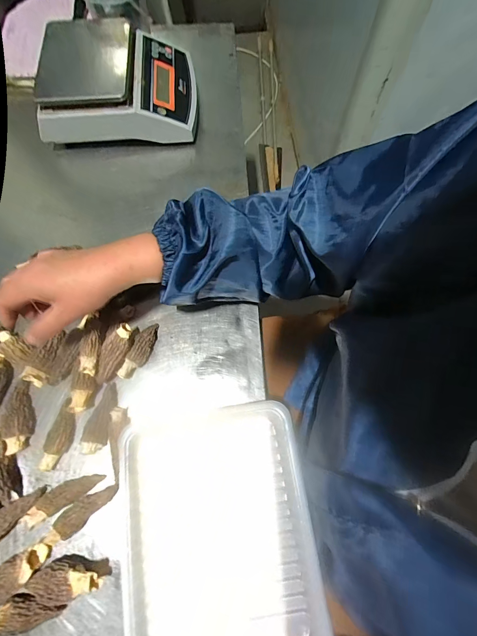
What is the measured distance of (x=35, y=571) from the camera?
0.328m

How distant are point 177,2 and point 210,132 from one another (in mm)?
1134

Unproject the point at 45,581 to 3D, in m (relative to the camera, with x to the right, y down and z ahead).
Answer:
(-0.203, 0.277, 0.328)

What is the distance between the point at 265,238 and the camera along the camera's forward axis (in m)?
0.321

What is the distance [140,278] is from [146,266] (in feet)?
0.050

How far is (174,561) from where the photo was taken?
1.164ft

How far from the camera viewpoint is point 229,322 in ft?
1.446

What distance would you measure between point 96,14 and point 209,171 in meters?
0.312

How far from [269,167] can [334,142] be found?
264 mm

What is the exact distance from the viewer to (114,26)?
1.647 ft

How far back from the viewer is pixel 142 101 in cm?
48.8

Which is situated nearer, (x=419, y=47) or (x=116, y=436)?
(x=116, y=436)

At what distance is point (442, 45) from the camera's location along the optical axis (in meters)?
0.635

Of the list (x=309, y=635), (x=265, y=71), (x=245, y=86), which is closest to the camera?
(x=309, y=635)

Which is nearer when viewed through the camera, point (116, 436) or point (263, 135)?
point (116, 436)

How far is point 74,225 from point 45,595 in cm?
57.2

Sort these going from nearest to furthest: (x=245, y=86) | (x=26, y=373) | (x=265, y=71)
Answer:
1. (x=26, y=373)
2. (x=245, y=86)
3. (x=265, y=71)

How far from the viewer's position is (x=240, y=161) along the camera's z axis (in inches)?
20.70

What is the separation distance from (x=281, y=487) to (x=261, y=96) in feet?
5.050

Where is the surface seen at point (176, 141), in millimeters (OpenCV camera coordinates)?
(-104, -297, 524)

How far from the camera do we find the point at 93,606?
0.334 m

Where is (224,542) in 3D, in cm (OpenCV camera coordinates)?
(-1.6, 26.0, 36.0)

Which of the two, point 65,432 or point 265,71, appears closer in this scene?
point 65,432
